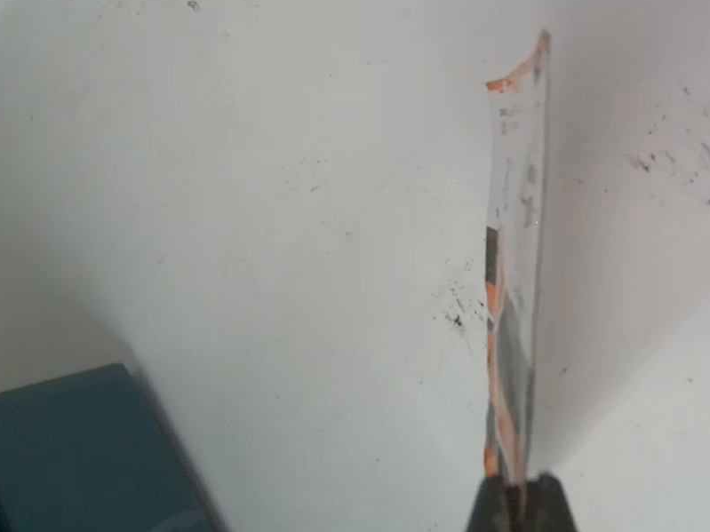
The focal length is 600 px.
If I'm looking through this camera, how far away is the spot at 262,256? Approx. 30.3 centimeters
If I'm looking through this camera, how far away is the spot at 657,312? Approx. 20.0 centimeters
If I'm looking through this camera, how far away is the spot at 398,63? Approx. 25.3 centimeters
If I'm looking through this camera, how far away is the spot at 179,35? Approx. 32.7 centimeters
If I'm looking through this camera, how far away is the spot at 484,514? Approx. 8.8 centimeters
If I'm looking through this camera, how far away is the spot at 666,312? Approx. 19.8 centimeters
